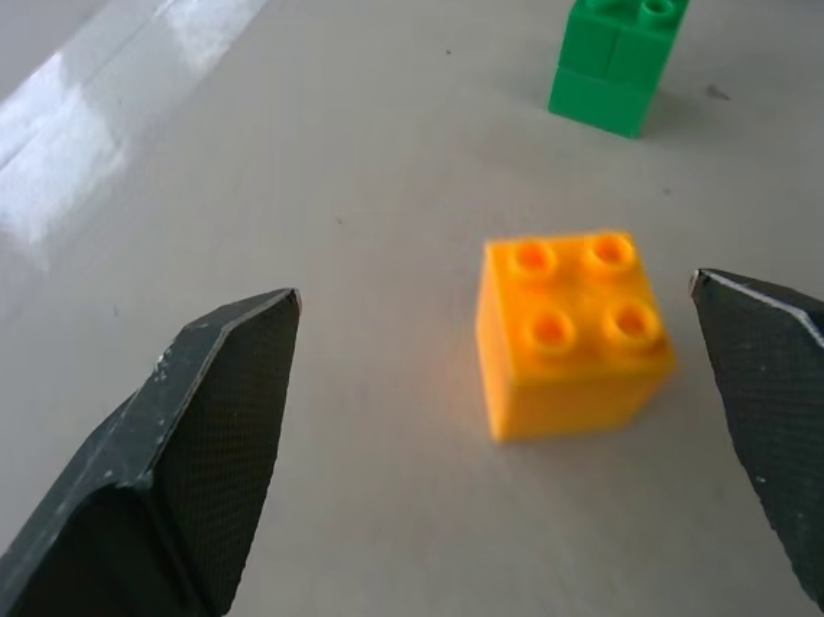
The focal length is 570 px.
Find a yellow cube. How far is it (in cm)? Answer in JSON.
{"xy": [576, 350], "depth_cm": 10.5}
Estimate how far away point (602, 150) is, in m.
0.17
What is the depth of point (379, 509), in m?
0.12
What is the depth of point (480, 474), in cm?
12.2
